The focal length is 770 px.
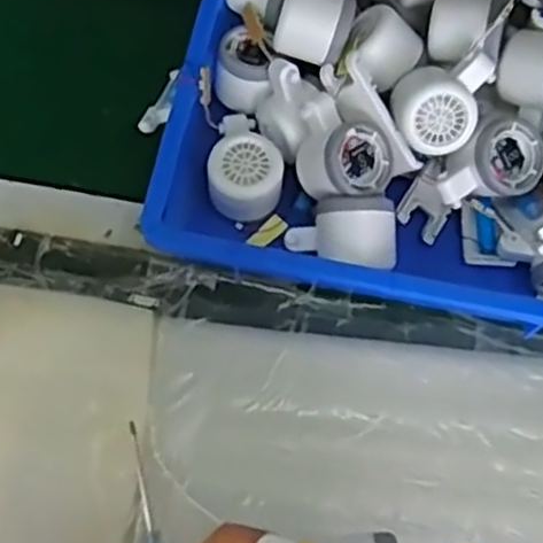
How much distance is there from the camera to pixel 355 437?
559mm

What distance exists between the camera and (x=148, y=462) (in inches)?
21.63

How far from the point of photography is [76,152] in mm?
833

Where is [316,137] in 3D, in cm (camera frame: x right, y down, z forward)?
(3.4, -10.2, 57.2)

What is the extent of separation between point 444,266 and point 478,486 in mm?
165

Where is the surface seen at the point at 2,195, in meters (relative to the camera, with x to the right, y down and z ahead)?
(-0.216, -0.062, 0.615)

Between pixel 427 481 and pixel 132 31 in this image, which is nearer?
pixel 427 481

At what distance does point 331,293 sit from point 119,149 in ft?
1.157

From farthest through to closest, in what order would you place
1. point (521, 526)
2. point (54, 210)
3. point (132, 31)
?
point (132, 31) → point (54, 210) → point (521, 526)

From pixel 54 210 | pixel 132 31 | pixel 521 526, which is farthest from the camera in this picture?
pixel 132 31

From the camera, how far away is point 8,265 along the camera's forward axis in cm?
60.3

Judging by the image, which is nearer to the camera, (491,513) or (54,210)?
(491,513)

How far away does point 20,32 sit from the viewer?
30.51 inches

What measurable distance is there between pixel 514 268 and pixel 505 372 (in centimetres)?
8.1

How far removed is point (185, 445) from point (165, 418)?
24 mm

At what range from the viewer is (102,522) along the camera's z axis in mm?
526

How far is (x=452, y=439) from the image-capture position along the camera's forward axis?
1.818 feet

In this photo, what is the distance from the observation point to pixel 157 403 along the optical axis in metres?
0.561

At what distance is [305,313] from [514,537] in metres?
0.213

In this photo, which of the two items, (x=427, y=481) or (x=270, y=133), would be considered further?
(x=270, y=133)

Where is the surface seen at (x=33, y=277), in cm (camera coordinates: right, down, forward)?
(-18.4, 0.4, 59.7)

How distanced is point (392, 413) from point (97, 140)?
0.461 m

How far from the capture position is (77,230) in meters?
0.616
